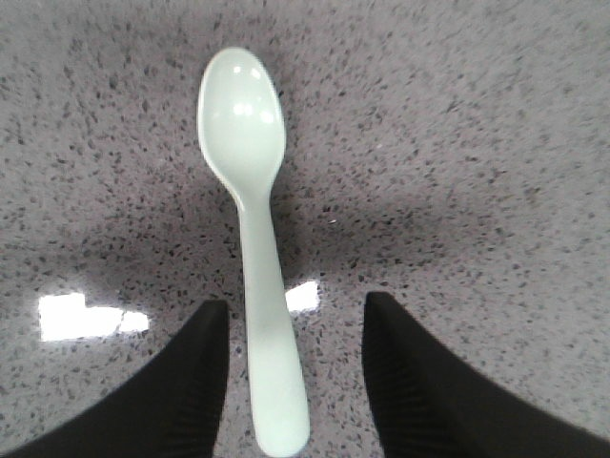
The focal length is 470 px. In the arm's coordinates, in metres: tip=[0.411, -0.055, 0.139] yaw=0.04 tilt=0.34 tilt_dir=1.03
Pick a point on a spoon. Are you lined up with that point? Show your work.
Spoon: at (240, 121)
Going straight down, the gripper lands at: (259, 269)
Offset right in the picture ≈ -0.007 m
Offset up in the picture ≈ 0.057 m
Picture right, in the arm's axes = (cos(yaw), sin(yaw)) = (cos(0.04), sin(0.04)) = (0.999, 0.040)
Picture up, in the arm's axes = (-sin(yaw), cos(yaw)) = (-0.040, 0.999)
Move = offset right × picture right + offset up × picture up = -0.007 × (0.999, 0.040) + 0.057 × (-0.040, 0.999) = (-0.009, 0.057) m
Goal = tip + move = (0.411, -0.055) + (-0.009, 0.057) = (0.402, 0.002) m
Length of the move = √((-0.009)² + 0.057²) = 0.058 m
Lined up (within 0.02 m)? 0.058 ≥ 0.02, so no
